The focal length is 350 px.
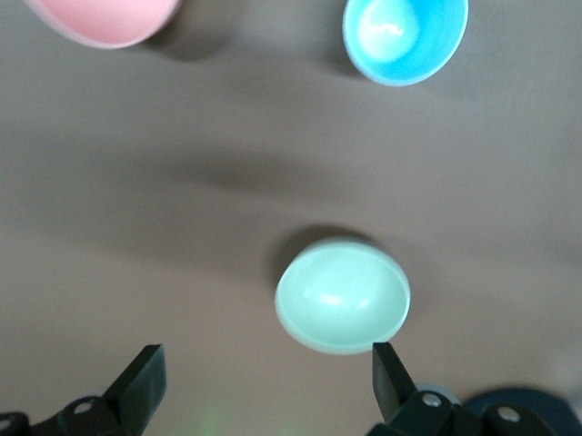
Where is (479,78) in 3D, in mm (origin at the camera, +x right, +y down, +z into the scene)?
(161, -122, 302)

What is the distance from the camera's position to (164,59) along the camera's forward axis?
1.062ft

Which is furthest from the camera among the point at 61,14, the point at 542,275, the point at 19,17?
the point at 542,275

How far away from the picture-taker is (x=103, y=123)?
35.7 cm

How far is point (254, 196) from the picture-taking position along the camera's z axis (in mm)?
373

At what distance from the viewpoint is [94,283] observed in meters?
0.45

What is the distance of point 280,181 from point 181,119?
0.377ft

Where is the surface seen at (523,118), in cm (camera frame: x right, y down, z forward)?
(20.6, -9.0, 31.1)

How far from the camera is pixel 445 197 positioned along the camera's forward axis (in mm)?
351

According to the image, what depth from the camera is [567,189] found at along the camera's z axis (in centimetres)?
33.4

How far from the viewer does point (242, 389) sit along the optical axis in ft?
1.66

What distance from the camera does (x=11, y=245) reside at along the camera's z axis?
437 mm

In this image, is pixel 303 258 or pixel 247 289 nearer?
pixel 303 258

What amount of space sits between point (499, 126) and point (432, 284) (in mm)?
180

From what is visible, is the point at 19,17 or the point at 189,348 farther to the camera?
the point at 189,348

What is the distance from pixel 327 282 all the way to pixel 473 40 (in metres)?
0.27

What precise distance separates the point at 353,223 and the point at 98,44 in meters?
0.28

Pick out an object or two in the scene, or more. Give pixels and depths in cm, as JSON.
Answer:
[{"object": "bowl", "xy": [341, 297], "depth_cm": 40.1}]
